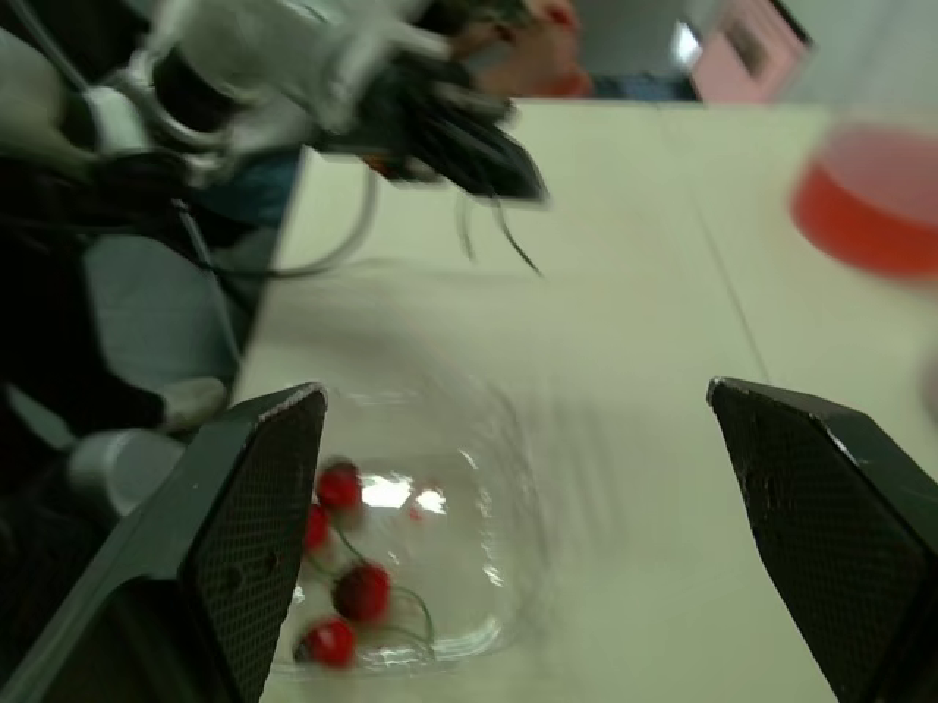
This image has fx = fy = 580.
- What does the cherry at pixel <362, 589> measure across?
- About 3.0 centimetres
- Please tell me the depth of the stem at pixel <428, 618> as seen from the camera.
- About 31.3 centimetres
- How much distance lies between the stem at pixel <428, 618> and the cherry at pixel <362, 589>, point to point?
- About 4.1 centimetres
